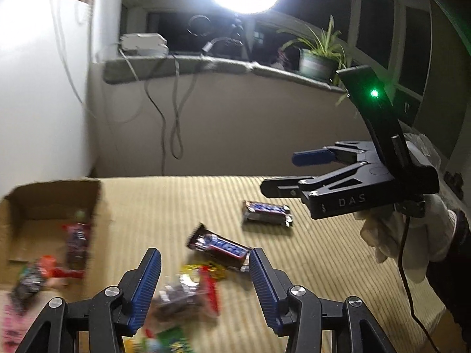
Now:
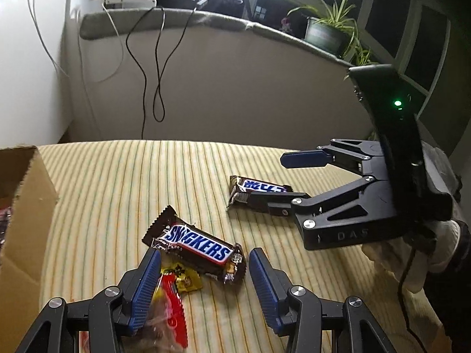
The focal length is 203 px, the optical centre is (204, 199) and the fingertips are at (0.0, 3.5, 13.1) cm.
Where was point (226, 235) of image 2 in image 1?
[241, 241]
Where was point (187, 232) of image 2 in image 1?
[215, 239]
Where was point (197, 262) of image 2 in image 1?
[223, 258]
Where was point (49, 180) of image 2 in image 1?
[108, 206]
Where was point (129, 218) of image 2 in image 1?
[171, 233]
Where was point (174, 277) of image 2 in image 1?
[207, 269]
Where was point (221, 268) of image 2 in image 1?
[239, 261]
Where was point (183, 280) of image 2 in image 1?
[214, 271]
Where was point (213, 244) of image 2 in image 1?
[233, 246]
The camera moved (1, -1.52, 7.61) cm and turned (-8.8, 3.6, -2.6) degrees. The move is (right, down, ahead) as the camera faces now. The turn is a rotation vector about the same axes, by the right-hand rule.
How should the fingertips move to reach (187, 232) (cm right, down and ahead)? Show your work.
Match in image 1: (215, 239)
Lens distortion: small
Without the rotation = (215, 239) rotated by (8.8, -3.6, 2.6) degrees = (201, 207)
Shift in y = 207 − 232 = -25 px
Pixels from centre = 207 − 199 = 8 px
Depth = (focal length × move down − pixels from centre × move ahead) / shift = (203 × (-1.52) − 8 × 7.61) / (-25) = (-308.56 − 60.88) / (-25) = -369.44 / (-25) = 14.8 cm
Right of the camera = (x − centre x) × depth / focal length = (187 − 204) × 14.8 / 203 = -1.2 cm
Down from the camera = (y − centre y) × depth / focal length = (232 − 199) × 14.8 / 203 = 2.4 cm
Offset = (right, down, depth) − fingertips = (-1.2, 2.4, 14.8) − (0.0, 3.5, 13.1) = (-1.2, -1.1, 1.7) cm
Would closing now pinch that exact spot? no
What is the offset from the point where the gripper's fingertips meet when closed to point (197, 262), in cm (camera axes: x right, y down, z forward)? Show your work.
Match in image 1: (223, 258)
Lens distortion: small
Without the rotation = (223, 258) rotated by (8.8, -3.6, 2.6) degrees = (208, 226)
Shift in y = 226 − 262 = -36 px
Pixels from centre = 226 − 199 = 27 px
Depth = (focal length × move down − pixels from centre × move ahead) / shift = (203 × (-1.52) − 27 × 7.61) / (-36) = (-308.56 − 205.47) / (-36) = -514.03 / (-36) = 14.3 cm
Right of the camera ≈ -0.5 cm
Down from the camera ≈ 4.6 cm
Offset = (right, down, depth) − fingertips = (-0.5, 4.6, 14.3) − (0.0, 3.5, 13.1) = (-0.5, 1.1, 1.2) cm
Would closing now pinch that exact spot? maybe
